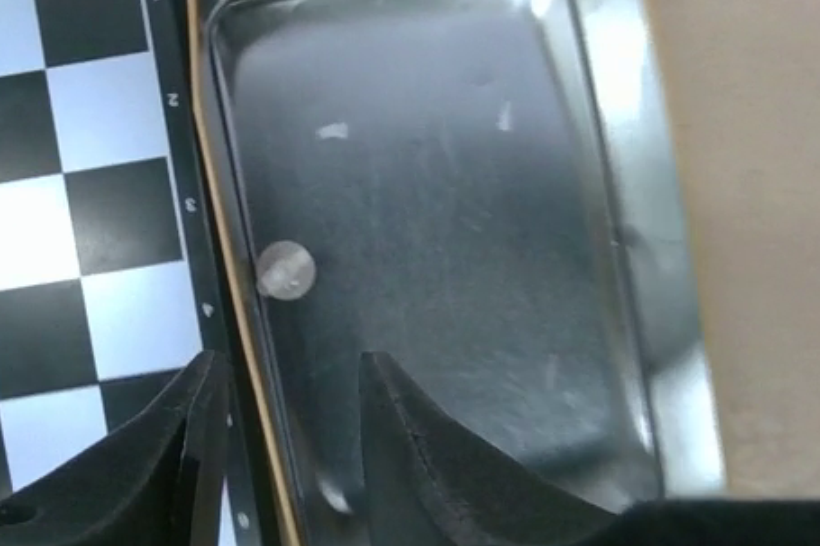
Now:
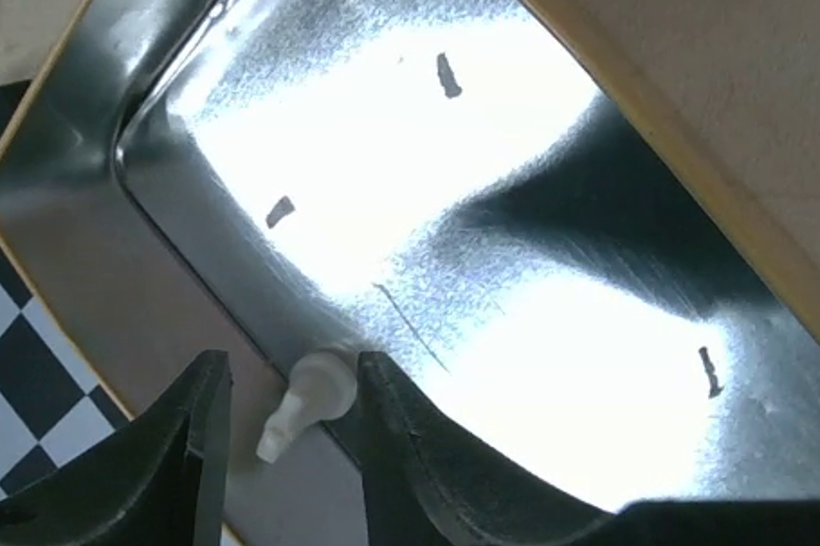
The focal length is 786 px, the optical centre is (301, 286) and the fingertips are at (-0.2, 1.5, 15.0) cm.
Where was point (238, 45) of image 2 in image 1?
[380, 11]
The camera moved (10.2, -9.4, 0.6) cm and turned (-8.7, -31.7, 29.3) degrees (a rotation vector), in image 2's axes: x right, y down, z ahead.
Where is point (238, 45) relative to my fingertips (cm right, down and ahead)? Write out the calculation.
Same point in image 1: (380, 11)
Lens distortion: small
Without the rotation = (380, 11) rotated by (8.7, 31.7, -29.3) degrees = (661, -329)
Disparity in x = 661 - 238 = 423 px
Pixels from centre = 661 - 301 = 360 px
Depth = (focal length · move right - pixels from centre · move ahead) / disparity = (786 · 10.2 - 360 · 0.6) / 423 = (8017.2 - 216) / 423 = 7801.2 / 423 = 18.4 cm
Right of the camera = (x - centre x) · depth / focal length = (238 - 301) · 18.4 / 786 = -1.5 cm
Down from the camera = (y - centre y) · depth / focal length = (45 - 286) · 18.4 / 786 = -5.6 cm
Offset = (right, down, depth) - fingertips = (-1.5, -5.6, 18.4) - (-0.2, 1.5, 15.0) = (-1.3, -7.1, 3.4) cm
Between the fingers? no
